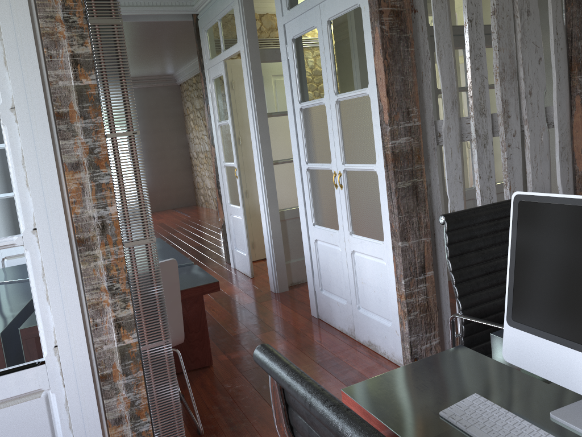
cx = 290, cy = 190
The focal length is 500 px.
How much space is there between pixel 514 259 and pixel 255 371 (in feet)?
7.30

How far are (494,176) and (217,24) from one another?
3308mm

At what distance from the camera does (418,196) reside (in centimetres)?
230

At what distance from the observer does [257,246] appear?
5788mm

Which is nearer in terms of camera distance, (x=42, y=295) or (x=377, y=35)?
(x=42, y=295)

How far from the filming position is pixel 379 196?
2.88 meters

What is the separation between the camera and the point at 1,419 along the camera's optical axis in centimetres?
174

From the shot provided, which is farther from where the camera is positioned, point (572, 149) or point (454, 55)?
point (572, 149)

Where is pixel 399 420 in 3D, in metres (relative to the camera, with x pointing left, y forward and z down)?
(-0.25, 1.17, 0.53)

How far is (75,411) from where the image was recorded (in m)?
1.82

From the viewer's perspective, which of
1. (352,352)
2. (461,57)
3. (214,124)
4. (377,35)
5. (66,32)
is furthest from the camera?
(461,57)

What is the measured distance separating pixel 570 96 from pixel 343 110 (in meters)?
1.27

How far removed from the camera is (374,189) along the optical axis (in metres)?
2.91

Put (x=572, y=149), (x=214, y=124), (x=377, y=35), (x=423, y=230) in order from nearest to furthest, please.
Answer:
(x=377, y=35)
(x=423, y=230)
(x=572, y=149)
(x=214, y=124)

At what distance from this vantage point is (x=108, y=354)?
6.07 ft

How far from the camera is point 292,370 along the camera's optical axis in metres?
0.86

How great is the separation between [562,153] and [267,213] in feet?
8.00

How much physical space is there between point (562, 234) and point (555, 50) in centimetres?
199

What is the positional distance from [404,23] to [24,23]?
59.3 inches

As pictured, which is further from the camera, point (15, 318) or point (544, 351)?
point (15, 318)

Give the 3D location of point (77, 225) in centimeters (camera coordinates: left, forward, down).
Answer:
(76, 178, 12)

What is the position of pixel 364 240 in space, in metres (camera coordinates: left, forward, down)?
(-0.45, 3.07, 0.31)

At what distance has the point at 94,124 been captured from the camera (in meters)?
1.79
